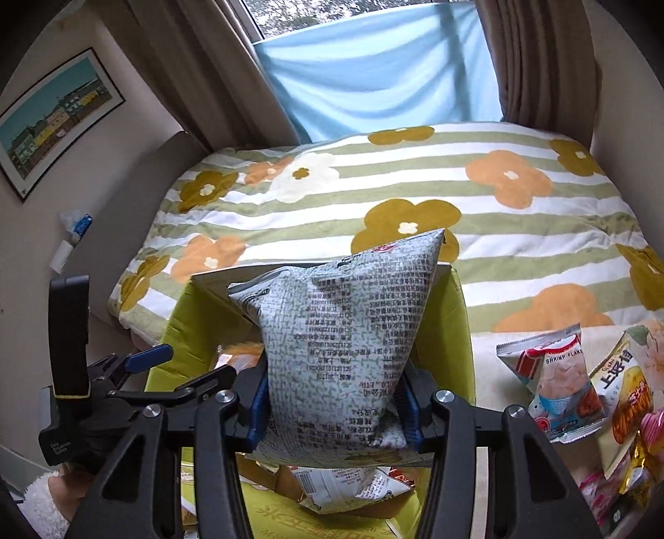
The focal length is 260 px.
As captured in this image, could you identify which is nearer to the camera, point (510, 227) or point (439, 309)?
point (439, 309)

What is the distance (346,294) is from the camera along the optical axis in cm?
9.2

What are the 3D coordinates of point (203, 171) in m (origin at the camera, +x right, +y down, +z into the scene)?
(-0.611, -0.537, 1.023)

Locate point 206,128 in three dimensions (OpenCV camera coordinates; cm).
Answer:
(-68.0, -84.1, 107.1)

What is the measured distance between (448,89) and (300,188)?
33.94 inches

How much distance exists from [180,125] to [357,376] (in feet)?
5.01

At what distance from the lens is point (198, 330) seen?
27.4 centimetres

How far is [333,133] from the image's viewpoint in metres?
1.17

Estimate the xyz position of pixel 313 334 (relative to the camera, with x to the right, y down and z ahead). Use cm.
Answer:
(-0.6, 1.8, 8.9)

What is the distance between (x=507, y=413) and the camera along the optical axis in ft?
0.20

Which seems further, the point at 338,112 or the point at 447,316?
the point at 338,112

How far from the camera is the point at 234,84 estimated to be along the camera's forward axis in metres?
0.92

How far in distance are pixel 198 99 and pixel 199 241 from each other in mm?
884

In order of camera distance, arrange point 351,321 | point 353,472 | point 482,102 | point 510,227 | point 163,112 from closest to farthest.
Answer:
1. point 351,321
2. point 353,472
3. point 510,227
4. point 482,102
5. point 163,112

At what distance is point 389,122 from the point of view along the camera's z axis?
1.04 m

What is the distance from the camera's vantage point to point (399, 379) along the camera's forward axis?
8.9cm

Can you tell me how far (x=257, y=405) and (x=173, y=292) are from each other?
0.69 meters

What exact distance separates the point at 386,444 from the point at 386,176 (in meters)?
0.76

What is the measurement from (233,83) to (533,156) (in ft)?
4.39

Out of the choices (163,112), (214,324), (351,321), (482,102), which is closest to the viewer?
(351,321)

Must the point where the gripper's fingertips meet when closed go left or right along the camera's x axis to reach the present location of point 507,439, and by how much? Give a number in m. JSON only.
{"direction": "right", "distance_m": 0.052}

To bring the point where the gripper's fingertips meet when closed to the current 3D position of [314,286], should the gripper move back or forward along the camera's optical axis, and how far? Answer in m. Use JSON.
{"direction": "back", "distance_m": 0.032}

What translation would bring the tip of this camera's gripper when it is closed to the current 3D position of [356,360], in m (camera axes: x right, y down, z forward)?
(0.007, -0.010, -0.046)

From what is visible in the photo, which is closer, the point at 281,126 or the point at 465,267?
the point at 465,267

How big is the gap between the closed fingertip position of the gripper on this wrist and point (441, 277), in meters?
0.10

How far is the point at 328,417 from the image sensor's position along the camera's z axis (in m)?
0.08

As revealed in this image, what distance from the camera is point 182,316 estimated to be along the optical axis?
0.845ft
